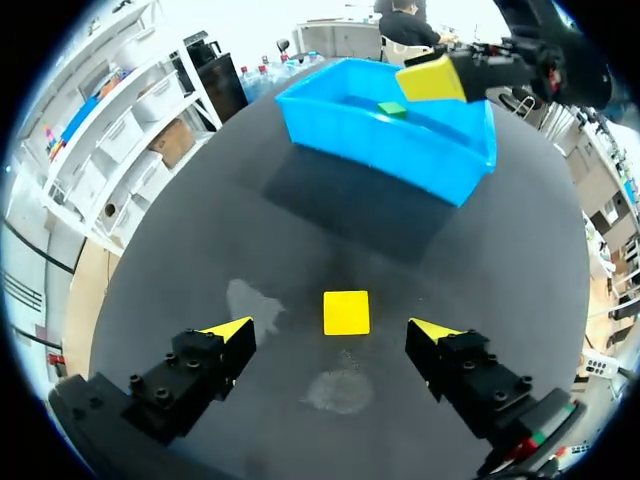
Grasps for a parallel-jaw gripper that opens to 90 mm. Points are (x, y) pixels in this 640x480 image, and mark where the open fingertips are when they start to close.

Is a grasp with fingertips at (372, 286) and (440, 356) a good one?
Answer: No

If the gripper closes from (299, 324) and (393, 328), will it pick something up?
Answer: Yes

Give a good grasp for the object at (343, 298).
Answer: [[314, 315], [379, 313]]

